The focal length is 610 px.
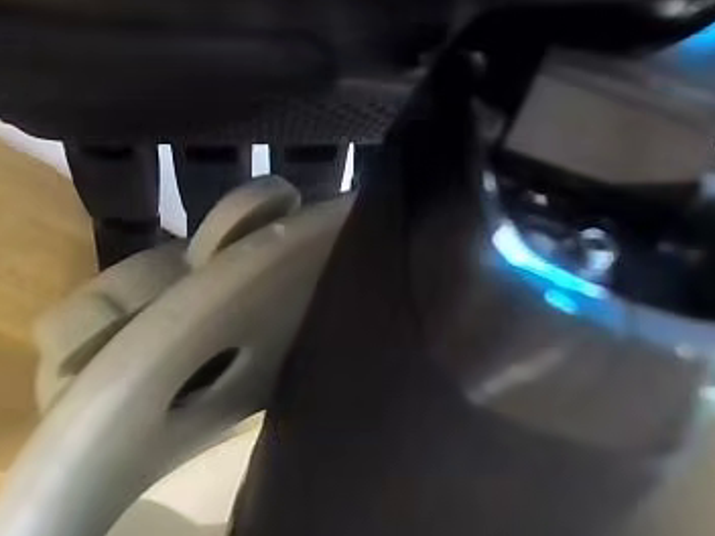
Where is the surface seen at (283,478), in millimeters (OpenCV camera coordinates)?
(-9, 25, 76)

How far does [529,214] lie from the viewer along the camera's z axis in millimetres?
58

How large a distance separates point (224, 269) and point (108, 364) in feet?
0.06

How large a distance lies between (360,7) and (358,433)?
0.04 metres

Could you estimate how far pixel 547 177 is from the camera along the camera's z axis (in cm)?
5.9

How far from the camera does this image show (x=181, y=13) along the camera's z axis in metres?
0.05

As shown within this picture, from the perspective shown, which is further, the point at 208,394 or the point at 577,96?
the point at 208,394

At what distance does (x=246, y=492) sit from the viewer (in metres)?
0.09

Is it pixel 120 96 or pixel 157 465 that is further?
pixel 157 465

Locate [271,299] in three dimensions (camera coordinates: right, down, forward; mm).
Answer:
(-12, 4, 84)

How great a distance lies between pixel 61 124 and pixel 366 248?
1.54 inches

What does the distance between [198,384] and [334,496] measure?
26mm

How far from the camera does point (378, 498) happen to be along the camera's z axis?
0.07m

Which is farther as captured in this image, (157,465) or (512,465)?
(157,465)

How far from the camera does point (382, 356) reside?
6.3 centimetres

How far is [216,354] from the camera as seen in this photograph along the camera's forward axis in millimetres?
86

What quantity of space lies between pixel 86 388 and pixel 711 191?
70 mm

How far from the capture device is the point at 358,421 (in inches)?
2.62

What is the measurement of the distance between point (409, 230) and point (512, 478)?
25mm

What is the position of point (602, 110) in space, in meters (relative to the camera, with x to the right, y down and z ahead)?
(0.021, -0.014, 0.056)

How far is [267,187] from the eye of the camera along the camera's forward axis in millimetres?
90
